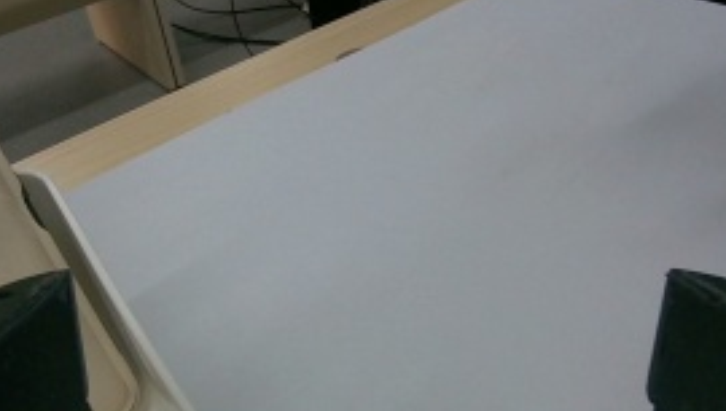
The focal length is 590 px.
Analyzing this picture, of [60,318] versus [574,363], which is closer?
[60,318]

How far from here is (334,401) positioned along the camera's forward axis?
25.5 cm

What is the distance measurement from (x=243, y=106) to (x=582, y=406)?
1.046ft

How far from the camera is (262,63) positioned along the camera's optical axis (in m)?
0.550

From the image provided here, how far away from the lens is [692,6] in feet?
1.780

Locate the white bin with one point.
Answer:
[157, 382]

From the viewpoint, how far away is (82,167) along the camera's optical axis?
43.6 cm

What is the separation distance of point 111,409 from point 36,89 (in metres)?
1.980

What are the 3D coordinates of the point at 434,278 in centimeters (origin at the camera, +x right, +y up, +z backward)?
(3.7, -3.9, -31.2)

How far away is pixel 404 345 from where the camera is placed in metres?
0.279

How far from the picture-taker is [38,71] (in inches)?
78.46

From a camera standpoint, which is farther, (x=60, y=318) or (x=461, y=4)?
(x=461, y=4)

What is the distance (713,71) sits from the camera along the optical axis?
18.09 inches

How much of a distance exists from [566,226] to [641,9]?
304 mm

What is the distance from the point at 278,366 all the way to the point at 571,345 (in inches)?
5.45

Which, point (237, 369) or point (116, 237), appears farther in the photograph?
point (116, 237)

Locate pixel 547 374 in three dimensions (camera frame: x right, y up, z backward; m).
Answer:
(0.083, -0.077, -0.265)

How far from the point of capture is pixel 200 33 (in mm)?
2090
